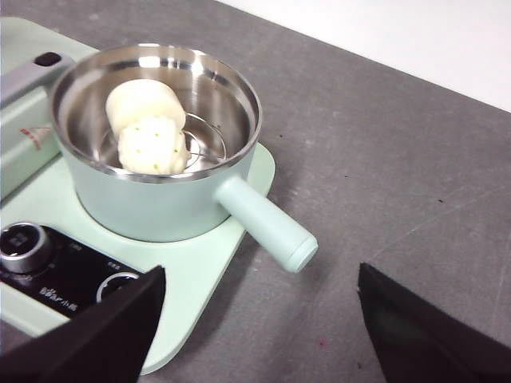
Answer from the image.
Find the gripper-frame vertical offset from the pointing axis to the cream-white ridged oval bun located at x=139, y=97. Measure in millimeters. 36 millimeters up
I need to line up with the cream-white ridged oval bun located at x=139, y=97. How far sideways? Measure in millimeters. 101 millimeters to the left
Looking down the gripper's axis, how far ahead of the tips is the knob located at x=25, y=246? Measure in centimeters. 11.9 centimeters
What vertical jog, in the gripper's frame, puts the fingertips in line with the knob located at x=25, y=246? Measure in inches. 2.2 inches down
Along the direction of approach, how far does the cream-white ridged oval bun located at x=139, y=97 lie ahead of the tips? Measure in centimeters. 20.1 centimeters
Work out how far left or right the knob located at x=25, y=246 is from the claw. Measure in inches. 6.5 inches to the left
